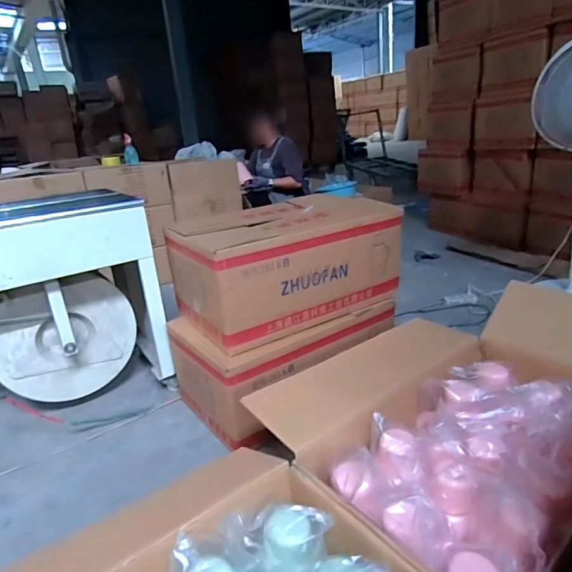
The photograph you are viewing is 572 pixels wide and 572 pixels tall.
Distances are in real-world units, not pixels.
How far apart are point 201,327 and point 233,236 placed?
32.7cm

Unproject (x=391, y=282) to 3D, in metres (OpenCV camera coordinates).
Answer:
(0.374, -0.012, 1.550)

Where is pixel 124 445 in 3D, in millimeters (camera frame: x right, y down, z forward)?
(-549, 541, 1467)

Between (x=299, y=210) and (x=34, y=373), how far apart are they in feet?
3.563

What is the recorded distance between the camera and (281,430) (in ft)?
3.057

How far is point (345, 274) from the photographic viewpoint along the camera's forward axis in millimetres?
1428

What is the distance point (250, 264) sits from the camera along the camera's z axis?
1.226 metres

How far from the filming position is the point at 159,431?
1507 millimetres

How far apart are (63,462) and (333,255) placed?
3.591 ft

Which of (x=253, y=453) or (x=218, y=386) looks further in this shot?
(x=218, y=386)

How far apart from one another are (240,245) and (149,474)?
77.5 centimetres

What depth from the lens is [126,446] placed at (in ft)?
4.793

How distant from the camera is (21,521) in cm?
118.7

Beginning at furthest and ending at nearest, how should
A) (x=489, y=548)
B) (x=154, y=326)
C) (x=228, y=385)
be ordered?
1. (x=154, y=326)
2. (x=228, y=385)
3. (x=489, y=548)

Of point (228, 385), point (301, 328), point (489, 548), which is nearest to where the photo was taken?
point (489, 548)

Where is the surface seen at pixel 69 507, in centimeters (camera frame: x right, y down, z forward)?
(-62.4, 63.9, 124.4)

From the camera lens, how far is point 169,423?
153.6 centimetres

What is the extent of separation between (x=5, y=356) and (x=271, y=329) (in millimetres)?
896

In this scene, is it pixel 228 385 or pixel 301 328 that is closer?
pixel 228 385

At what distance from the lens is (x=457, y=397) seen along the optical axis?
1.057 m

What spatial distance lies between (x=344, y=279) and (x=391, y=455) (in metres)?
0.641

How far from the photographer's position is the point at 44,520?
1199 mm
